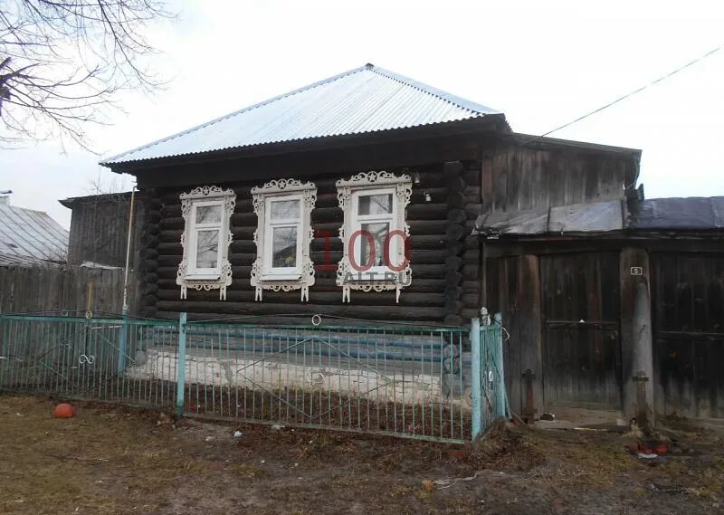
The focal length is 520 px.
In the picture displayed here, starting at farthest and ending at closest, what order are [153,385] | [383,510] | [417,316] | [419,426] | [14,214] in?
1. [14,214]
2. [153,385]
3. [417,316]
4. [419,426]
5. [383,510]

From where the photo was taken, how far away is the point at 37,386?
8.41 m

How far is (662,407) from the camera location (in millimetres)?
6484

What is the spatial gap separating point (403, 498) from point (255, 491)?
4.32 ft

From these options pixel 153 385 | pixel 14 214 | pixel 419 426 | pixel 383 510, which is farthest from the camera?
pixel 14 214

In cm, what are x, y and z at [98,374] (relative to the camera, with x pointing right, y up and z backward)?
(-456, -202, -899)

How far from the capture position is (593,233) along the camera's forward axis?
6434 millimetres

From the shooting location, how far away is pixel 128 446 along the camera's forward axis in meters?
5.96

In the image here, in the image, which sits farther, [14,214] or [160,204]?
[14,214]

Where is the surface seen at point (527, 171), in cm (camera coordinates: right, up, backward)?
(237, 124, -748)

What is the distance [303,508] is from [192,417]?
10.7 ft

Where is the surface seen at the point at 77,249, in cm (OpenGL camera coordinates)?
(-738, 21, -1350)

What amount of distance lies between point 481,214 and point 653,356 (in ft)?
9.37

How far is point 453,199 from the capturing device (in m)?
7.51

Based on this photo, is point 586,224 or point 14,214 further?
point 14,214

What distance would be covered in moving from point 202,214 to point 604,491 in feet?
25.2

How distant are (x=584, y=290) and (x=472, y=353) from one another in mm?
2275

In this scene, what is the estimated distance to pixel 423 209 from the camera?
7.79m

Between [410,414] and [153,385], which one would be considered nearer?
[410,414]

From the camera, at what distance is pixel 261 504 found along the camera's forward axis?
4336 mm

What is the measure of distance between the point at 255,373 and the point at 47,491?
4036 millimetres

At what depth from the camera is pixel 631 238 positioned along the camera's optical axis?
6406 mm

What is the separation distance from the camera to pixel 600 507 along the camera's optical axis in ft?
14.2
